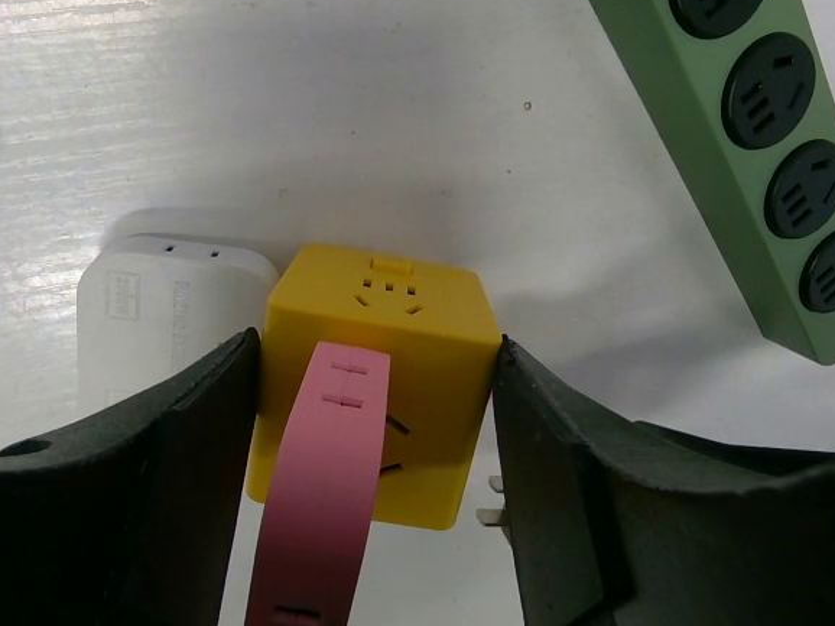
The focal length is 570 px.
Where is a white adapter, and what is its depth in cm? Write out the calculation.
Location: (159, 299)
Edge pixels: (78, 343), (257, 254)
Size in pixels = sqrt((257 - 78)**2 + (343 - 254)**2) = 200 px
Physical size ~ 5.7 cm
Distance from the camera = focal length * physical size / size in pixels = 570 * 5.7 / 200 = 16.2 cm
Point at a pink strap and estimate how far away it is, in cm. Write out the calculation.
Location: (325, 474)
Edge pixels: (272, 480), (373, 500)
Size in pixels = sqrt((373 - 272)**2 + (500 - 480)**2) = 103 px
Physical size ~ 1.6 cm
Distance from the camera = focal length * physical size / size in pixels = 570 * 1.6 / 103 = 8.9 cm
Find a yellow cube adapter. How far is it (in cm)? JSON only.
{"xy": [422, 314], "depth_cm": 14.3}
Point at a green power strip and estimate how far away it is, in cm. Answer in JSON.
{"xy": [701, 12], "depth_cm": 16.6}
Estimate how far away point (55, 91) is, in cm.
15.2
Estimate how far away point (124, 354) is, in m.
0.164
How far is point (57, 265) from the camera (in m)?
0.168
